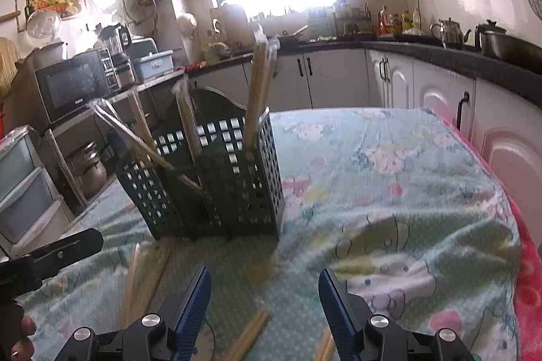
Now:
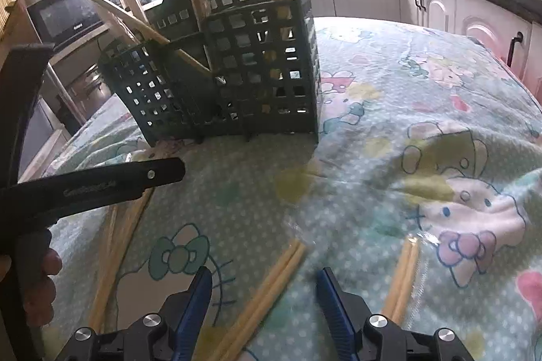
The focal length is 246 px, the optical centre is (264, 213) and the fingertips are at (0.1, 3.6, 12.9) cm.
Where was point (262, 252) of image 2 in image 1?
[240, 317]
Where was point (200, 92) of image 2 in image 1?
[193, 201]
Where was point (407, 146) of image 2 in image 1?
[340, 239]
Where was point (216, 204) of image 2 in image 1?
[208, 287]
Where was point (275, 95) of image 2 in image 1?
[247, 209]
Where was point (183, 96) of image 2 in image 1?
[181, 205]
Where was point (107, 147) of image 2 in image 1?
[118, 235]
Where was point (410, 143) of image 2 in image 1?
[343, 237]
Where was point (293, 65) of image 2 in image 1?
[258, 190]
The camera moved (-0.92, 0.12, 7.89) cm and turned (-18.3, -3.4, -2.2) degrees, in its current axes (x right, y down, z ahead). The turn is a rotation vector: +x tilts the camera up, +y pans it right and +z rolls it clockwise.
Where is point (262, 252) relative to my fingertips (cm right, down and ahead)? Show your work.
Match in image 1: (240, 317)
Lens distortion: too large to triangulate
Estimated depth: about 13.5 cm
Right of the camera = (x - centre x) * depth / focal length = (262 - 264) * 13.5 / 246 = -0.1 cm
Down from the camera = (y - centre y) * depth / focal length = (252 - 213) * 13.5 / 246 = 2.1 cm
From the fingertips = (right, down, depth) - fingertips = (-0.1, 2.1, 13.5) - (0.1, 3.6, 12.9) = (-0.2, -1.5, 0.6) cm
Between the fingers? maybe
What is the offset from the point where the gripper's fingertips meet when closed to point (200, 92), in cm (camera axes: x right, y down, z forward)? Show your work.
Match in image 1: (193, 201)
Lens distortion: too large to triangulate
Estimated depth: about 16.9 cm
Right of the camera: about -5.0 cm
Down from the camera: about -9.4 cm
From the fingertips = (right, down, depth) - fingertips = (-5.0, -9.4, 16.9) - (0.1, 3.6, 12.9) = (-5.1, -13.0, 4.0) cm
Between the fingers? no
